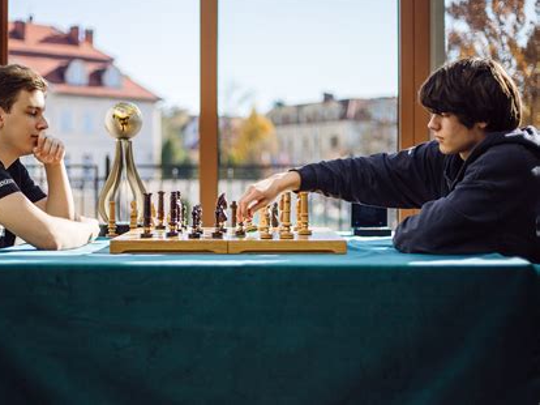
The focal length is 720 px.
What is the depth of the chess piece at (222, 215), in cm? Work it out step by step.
Edges: (221, 193), (221, 232)
Physical span ≈ 10.5 cm
Apparent span = 232 - 193 = 39 px
Distance = focal length × physical span / apparent span = 720 × 10.5 / 39 = 193.8 cm
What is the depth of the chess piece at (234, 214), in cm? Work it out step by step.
Edges: (233, 200), (233, 227)
Physical span ≈ 7.5 cm
Apparent span = 227 - 200 = 27 px
Distance = focal length × physical span / apparent span = 720 × 7.5 / 27 = 200.0 cm
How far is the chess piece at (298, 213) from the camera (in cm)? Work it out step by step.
Edges: (299, 194), (297, 232)
Physical span ≈ 10.4 cm
Apparent span = √((299 - 297)² + (232 - 194)²) = 38 px
Distance = focal length × physical span / apparent span = 720 × 10.4 / 38 = 197.1 cm
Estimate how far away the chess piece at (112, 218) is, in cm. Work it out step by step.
Edges: (112, 200), (112, 237)
Physical span ≈ 11.5 cm
Apparent span = 237 - 200 = 37 px
Distance = focal length × physical span / apparent span = 720 × 11.5 / 37 = 223.8 cm
